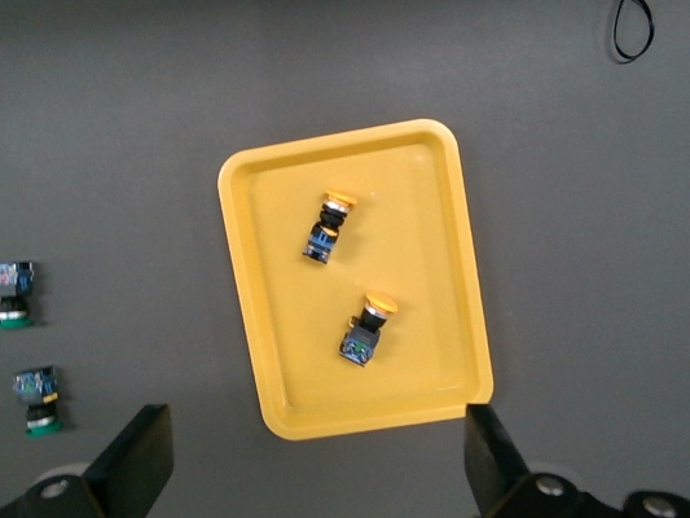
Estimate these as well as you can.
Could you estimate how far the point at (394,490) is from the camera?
About 61.2cm.
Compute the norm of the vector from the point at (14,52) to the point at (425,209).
About 51.5cm.
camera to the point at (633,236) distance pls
About 55.9cm.
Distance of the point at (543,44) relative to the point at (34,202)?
About 61.7cm.
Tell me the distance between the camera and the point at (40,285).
About 60.7cm.
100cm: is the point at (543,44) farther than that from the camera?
Nope.
